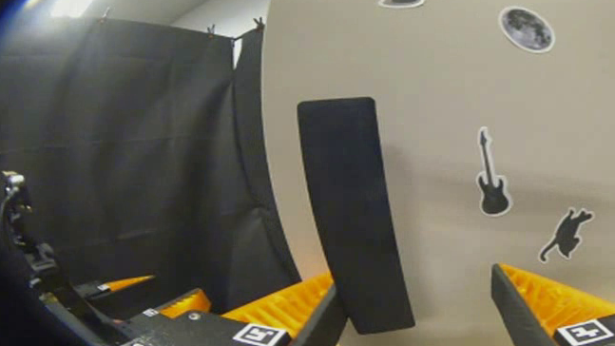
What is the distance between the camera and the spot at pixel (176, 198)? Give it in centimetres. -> approx. 141.4 cm
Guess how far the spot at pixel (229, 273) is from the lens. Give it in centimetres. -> approx. 138.0 cm
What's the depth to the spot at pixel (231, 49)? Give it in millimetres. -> approx. 1304 mm
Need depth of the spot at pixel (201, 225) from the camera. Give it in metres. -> approx. 1.394 m
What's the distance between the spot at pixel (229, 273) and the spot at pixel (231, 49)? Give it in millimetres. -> approx. 1161 mm
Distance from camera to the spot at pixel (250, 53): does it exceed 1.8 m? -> no
